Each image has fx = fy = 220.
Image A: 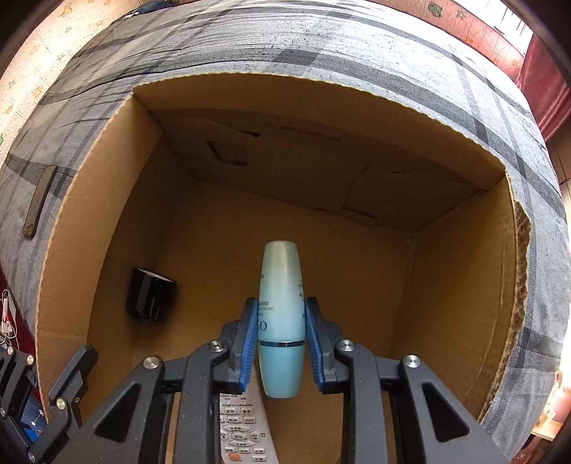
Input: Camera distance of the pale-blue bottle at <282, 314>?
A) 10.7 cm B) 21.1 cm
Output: A
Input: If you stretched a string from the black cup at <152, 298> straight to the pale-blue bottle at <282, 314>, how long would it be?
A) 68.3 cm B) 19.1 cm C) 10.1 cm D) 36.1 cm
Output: C
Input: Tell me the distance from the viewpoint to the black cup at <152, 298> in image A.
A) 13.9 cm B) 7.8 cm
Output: A
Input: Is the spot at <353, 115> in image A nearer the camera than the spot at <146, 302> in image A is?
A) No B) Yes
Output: B
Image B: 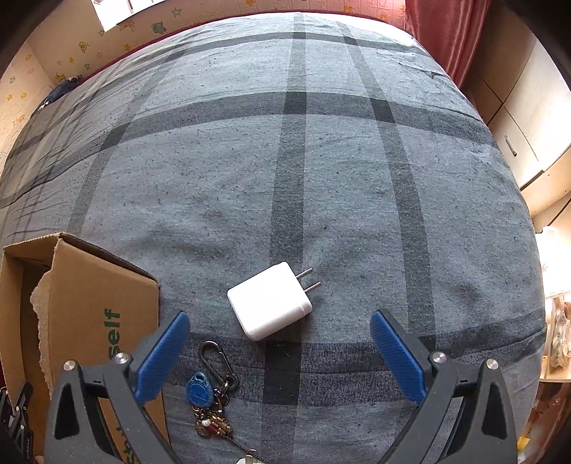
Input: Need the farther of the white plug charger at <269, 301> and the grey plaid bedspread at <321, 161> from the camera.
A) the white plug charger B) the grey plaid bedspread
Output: B
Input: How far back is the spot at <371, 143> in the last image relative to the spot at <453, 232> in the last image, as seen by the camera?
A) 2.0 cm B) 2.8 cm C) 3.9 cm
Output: C
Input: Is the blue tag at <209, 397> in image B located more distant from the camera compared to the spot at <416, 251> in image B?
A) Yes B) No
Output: B
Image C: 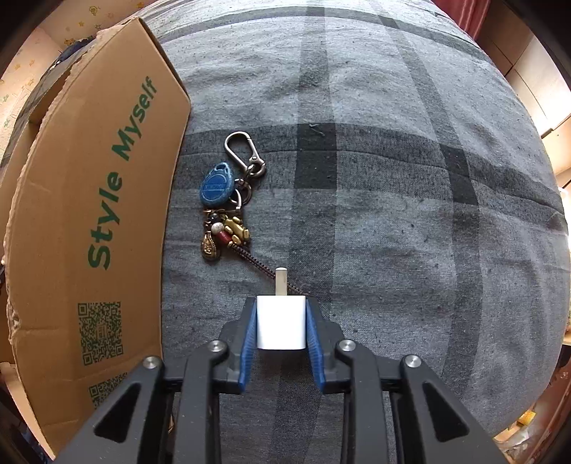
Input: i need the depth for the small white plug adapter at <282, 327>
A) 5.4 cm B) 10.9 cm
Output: B
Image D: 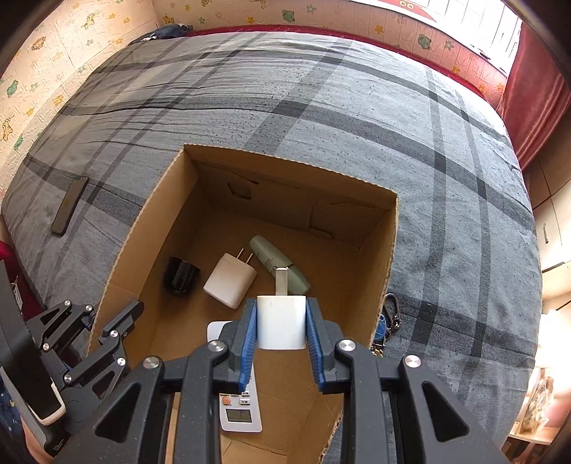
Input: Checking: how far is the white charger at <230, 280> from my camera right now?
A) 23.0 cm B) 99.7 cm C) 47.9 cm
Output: A
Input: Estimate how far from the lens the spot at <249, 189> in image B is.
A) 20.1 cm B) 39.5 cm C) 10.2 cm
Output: A
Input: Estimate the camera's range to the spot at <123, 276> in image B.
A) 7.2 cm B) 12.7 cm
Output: B
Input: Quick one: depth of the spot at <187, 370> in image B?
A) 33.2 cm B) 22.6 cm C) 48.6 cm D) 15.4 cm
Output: D
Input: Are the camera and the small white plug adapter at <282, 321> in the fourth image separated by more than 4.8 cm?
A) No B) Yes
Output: B
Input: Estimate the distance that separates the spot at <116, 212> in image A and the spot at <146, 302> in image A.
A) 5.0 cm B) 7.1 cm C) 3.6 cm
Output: B
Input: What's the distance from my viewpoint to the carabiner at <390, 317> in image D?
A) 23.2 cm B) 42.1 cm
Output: A
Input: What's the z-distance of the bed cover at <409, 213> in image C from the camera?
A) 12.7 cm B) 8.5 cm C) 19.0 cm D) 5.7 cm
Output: A
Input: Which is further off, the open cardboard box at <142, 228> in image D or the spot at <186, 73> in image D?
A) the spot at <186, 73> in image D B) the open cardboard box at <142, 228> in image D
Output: A
